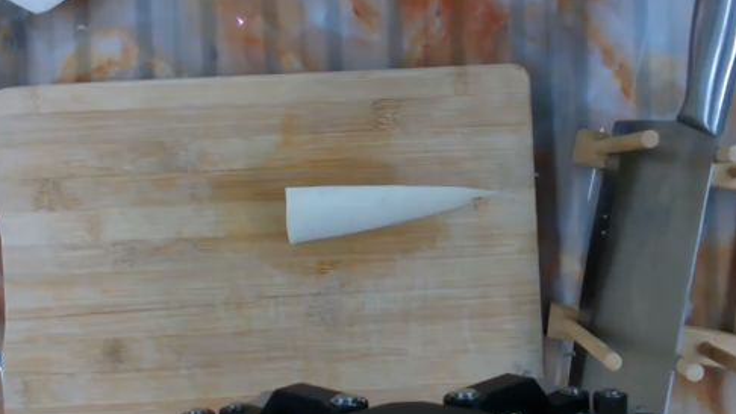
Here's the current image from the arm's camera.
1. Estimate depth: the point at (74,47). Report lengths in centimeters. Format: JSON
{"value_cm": 45.4}
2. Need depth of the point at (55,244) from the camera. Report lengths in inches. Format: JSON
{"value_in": 17.2}
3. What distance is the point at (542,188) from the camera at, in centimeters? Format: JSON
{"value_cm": 44.2}
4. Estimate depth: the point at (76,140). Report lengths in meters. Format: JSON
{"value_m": 0.437}
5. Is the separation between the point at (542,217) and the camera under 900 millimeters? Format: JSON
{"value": true}
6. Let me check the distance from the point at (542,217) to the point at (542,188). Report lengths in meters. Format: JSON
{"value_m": 0.019}
